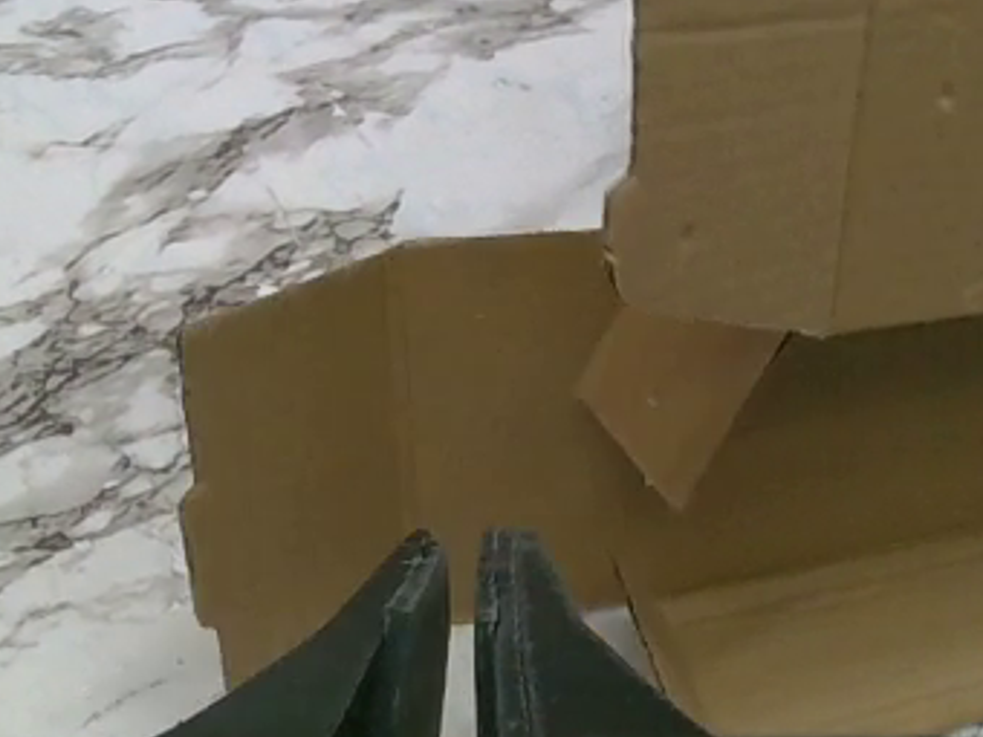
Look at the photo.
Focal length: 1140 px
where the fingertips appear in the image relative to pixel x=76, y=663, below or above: above
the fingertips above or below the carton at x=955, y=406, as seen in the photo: below
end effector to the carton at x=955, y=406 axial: 8.2 centimetres
